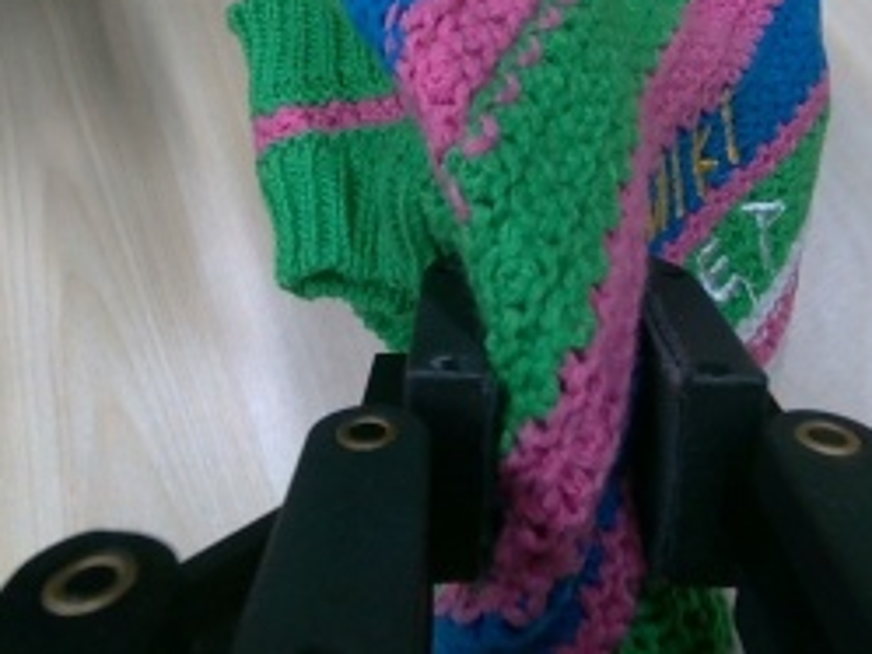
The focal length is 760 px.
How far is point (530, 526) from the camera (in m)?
0.077
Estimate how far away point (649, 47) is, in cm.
10.9
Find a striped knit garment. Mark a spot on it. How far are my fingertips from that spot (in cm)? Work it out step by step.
Where the fingertips would meet: pixel (535, 299), depth ≈ 11.2 cm
Striped knit garment: pixel (576, 99), depth ≈ 8.5 cm
Ahead = object depth - fingertip depth = 8.5 - 11.2 = -2.7 cm
Right of the fingertips ≈ 0.2 cm
Down from the fingertips ≈ -2.4 cm
Distance = sqrt(ahead^2 + right^2 + down^2) = sqrt((-2.7)^2 + 0.2^2 + (-2.4)^2) = 3.6 cm
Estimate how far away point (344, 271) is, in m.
0.117
